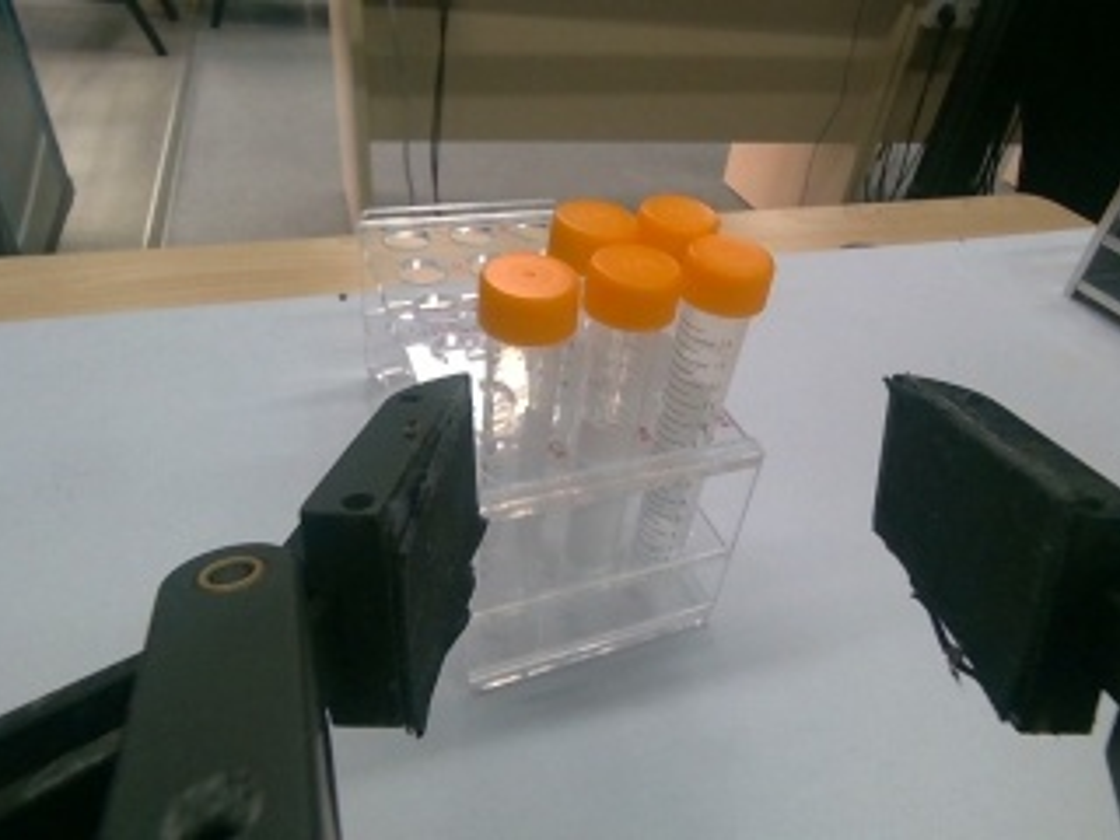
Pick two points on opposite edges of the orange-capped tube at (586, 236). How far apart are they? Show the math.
Actual size ≈ 2.0 cm
Opposite edges: (551, 236), (635, 236)
Size in pixels = 635 - 551 = 84 px
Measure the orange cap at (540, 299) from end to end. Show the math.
Actual size ≈ 1.9 cm
Opposite edges: (481, 299), (575, 299)
Size in pixels = 575 - 481 = 94 px
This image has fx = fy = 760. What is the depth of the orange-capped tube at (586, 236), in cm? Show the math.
Depth = focal length · actual size / size in pixels = 760 · 2.0 / 84 = 18.1 cm
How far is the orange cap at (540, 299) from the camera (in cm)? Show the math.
Depth = focal length · actual size / size in pixels = 760 · 1.9 / 94 = 15.4 cm
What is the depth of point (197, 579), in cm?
6.7
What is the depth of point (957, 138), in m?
1.410
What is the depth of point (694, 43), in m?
1.507
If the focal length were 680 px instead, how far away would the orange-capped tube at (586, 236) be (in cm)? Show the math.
Depth = focal length · actual size / size in pixels = 680 · 2.0 / 84 = 16.2 cm
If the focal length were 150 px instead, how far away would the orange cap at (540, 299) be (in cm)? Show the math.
Depth = focal length · actual size / size in pixels = 150 · 1.9 / 94 = 3.0 cm
